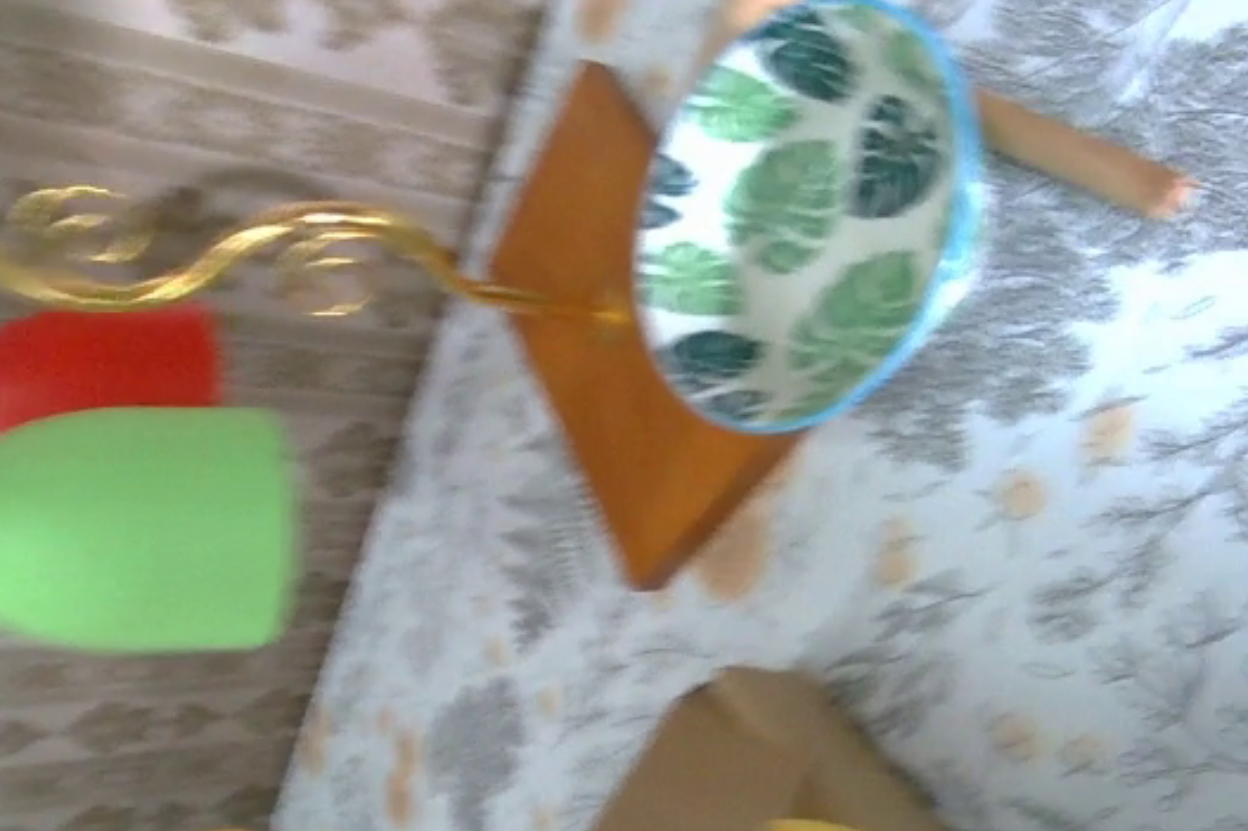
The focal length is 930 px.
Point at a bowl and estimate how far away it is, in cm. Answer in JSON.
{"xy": [808, 214], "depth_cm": 30.8}
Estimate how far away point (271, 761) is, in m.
0.857
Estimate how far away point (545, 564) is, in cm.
47.5
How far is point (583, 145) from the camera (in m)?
0.414
